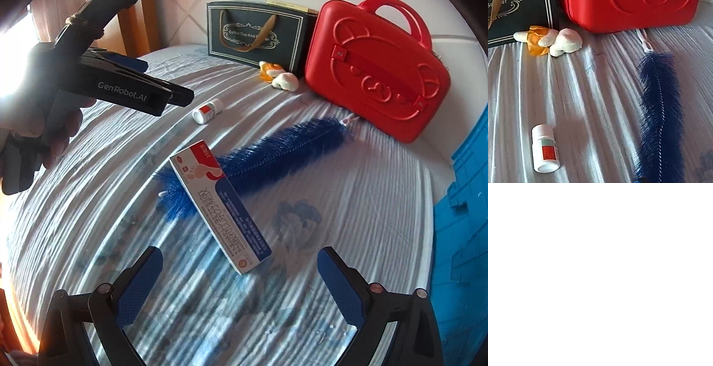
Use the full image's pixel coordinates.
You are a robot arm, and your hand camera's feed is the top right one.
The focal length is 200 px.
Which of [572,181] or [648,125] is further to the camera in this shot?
[648,125]

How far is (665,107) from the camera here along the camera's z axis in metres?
0.278

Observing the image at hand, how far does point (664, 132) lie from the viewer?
0.252 meters

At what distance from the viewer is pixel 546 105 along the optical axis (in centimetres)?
26.3

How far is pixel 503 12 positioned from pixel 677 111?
0.315 meters

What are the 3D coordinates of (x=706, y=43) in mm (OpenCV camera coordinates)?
(254, -115, 419)

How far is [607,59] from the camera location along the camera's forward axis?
1.103 feet

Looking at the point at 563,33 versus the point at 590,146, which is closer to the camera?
the point at 590,146

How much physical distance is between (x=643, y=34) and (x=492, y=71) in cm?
28.9

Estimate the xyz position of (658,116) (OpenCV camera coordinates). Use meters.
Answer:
(0.079, 0.032, 0.267)

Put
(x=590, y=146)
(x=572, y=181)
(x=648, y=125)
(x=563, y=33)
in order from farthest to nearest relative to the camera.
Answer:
(x=563, y=33) → (x=648, y=125) → (x=590, y=146) → (x=572, y=181)

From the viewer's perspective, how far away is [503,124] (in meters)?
0.237

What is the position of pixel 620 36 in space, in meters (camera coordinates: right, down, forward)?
(0.042, -0.105, 0.384)

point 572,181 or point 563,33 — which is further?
point 563,33

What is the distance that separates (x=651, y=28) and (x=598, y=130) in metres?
0.280

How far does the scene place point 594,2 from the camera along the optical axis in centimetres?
30.2

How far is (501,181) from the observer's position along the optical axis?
0.188 meters

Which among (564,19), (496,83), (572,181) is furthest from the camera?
(564,19)

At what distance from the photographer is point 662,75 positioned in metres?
0.315

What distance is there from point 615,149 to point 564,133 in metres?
0.065

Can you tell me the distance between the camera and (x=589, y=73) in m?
0.308

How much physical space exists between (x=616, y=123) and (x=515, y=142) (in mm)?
129

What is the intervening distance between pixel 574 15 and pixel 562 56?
0.079 meters
